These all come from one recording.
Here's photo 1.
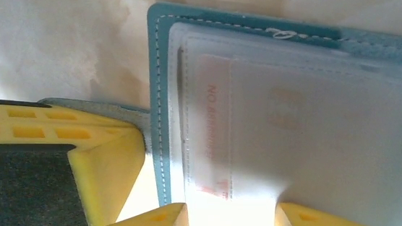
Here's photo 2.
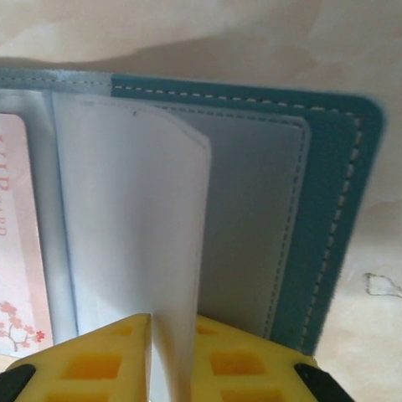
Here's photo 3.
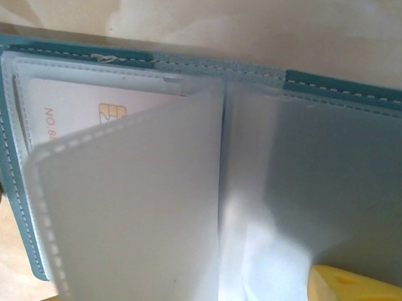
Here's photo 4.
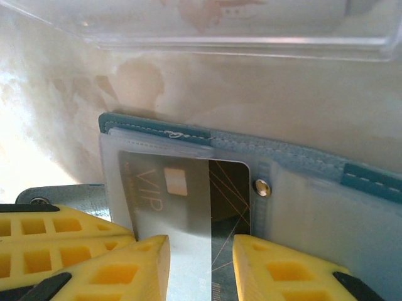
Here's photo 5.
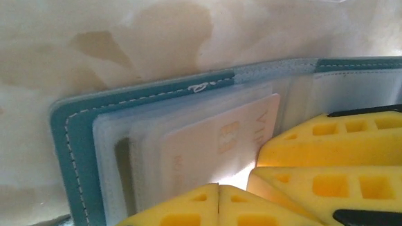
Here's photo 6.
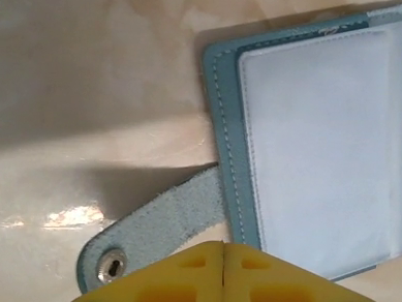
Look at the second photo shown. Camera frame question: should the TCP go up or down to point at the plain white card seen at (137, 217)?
up
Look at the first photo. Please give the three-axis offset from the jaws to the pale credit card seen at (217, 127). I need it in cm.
left by 0.5 cm / up by 2.7 cm / forward by 1.2 cm
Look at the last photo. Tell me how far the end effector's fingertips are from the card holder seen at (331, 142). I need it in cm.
approx. 6.3 cm
